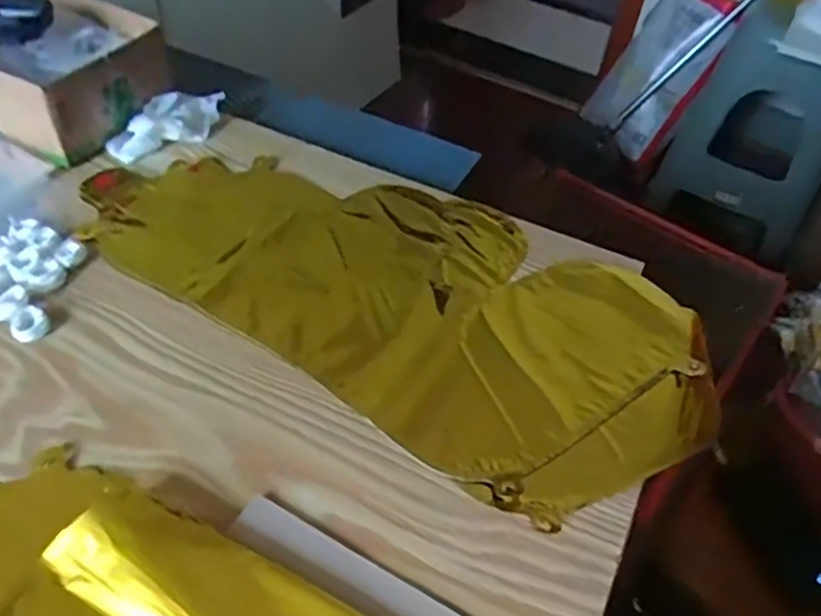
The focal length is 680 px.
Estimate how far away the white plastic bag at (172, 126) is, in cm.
56.6
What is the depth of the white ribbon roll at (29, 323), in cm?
41.5
